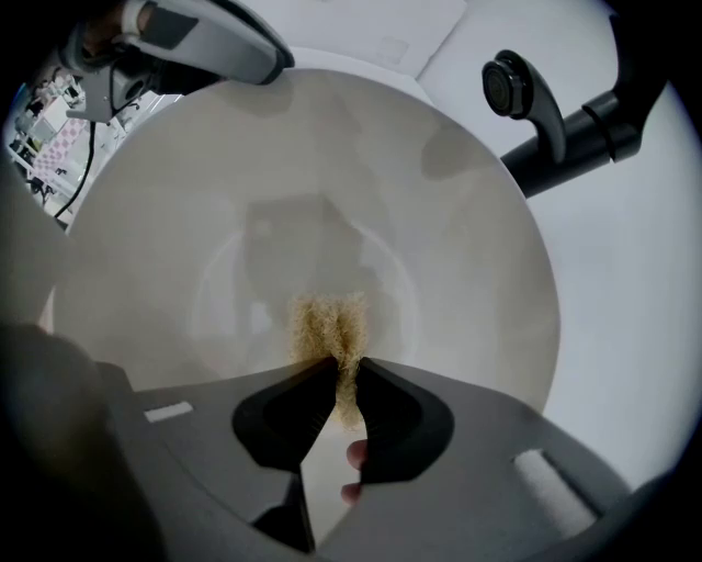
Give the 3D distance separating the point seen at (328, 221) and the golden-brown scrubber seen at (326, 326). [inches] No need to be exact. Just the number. 3
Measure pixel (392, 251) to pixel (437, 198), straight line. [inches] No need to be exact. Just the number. 2
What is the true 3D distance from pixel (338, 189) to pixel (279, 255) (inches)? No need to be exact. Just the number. 2
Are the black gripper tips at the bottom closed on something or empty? They are closed on a yellowish-brown, rough-textured scrubber.
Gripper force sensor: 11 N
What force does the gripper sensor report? 11 N
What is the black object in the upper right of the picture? It looks like a black faucet.
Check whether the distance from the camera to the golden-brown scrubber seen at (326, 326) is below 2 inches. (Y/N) N
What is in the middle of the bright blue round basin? The basin is off-white, not blue.
